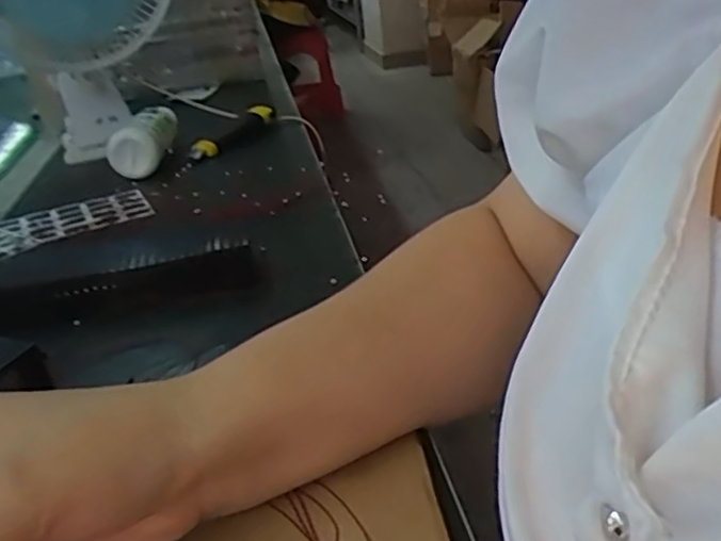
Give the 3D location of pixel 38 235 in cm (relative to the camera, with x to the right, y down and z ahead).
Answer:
(-27.3, -2.9, 60.6)

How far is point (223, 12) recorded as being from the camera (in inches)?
43.99

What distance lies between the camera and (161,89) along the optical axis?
123.9 centimetres

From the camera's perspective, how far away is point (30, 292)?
448mm

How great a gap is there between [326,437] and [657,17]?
0.591 ft

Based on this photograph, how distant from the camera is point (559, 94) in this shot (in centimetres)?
23.0

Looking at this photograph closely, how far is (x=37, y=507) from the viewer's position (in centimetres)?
19.8

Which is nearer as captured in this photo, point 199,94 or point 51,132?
point 51,132

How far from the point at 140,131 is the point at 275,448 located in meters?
0.55

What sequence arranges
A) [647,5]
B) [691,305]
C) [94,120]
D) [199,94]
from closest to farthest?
[691,305]
[647,5]
[94,120]
[199,94]

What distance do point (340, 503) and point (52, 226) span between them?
1.476 ft

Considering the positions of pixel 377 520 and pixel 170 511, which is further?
pixel 377 520

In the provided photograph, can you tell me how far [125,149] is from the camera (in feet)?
2.32

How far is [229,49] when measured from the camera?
3.731 feet

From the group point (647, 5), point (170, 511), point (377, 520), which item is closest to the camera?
point (647, 5)

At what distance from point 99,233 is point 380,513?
425 millimetres

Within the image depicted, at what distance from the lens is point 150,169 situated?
0.73 m

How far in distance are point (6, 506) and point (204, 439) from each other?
0.195 feet

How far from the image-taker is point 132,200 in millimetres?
670

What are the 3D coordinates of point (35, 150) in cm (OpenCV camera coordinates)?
(-37.6, -13.9, 82.4)

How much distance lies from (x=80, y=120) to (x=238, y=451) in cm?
67.4

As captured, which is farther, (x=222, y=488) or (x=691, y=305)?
(x=222, y=488)

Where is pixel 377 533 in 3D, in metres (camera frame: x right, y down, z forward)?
(0.006, 0.095, 0.257)
